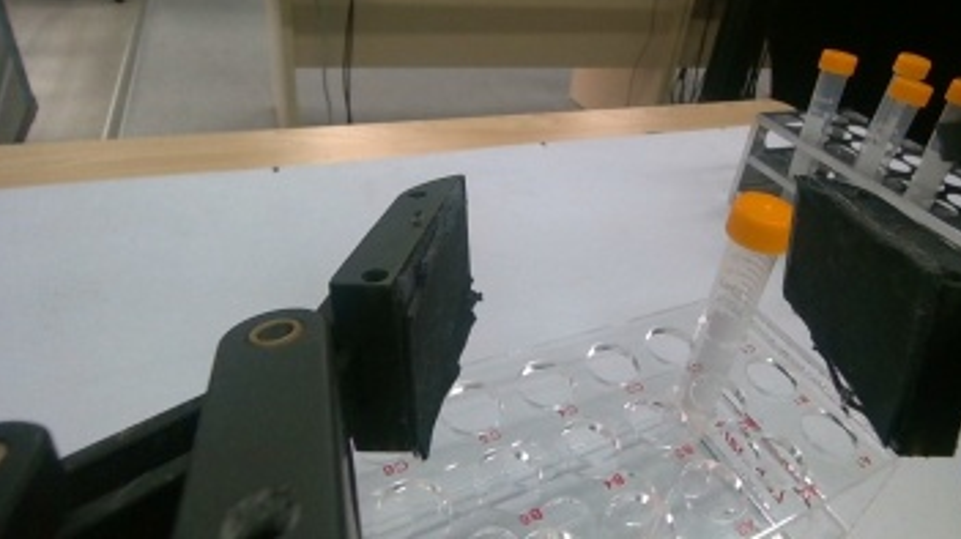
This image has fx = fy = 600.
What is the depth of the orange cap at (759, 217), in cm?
20.0
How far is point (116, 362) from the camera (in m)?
0.240
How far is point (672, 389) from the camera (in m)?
0.184
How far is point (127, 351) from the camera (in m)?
0.245
